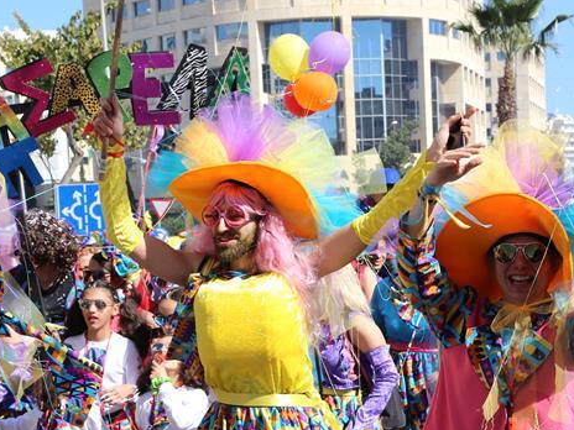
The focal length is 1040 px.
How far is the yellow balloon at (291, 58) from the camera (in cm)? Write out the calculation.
Opposite edges: (288, 33), (288, 82)
True size ≈ 32.7 cm
Apparent size = 82 − 33 = 49 px
Distance = focal length × true size ÷ apparent size = 1040 × 32.7 ÷ 49 = 694.0 cm
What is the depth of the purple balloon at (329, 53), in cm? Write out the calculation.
Opposite edges: (331, 30), (331, 75)
True size ≈ 28.5 cm
Apparent size = 75 − 30 = 45 px
Distance = focal length × true size ÷ apparent size = 1040 × 28.5 ÷ 45 = 658.7 cm
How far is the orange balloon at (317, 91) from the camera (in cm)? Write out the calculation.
Opposite edges: (291, 91), (338, 91)
True size ≈ 25.5 cm
Apparent size = 338 − 291 = 47 px
Distance = focal length × true size ÷ apparent size = 1040 × 25.5 ÷ 47 = 564.3 cm
